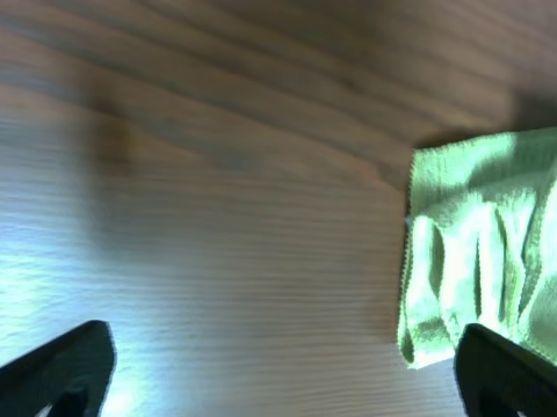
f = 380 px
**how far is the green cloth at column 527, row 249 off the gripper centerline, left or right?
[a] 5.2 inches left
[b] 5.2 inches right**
[b] 5.2 inches right

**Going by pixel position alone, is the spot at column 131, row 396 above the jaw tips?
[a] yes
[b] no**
[b] no

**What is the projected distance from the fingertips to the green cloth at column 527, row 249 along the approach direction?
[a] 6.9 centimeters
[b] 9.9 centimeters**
[b] 9.9 centimeters

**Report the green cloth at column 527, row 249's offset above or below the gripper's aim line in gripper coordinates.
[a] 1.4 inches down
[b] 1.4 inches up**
[a] 1.4 inches down

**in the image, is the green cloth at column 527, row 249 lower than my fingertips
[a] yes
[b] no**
[b] no

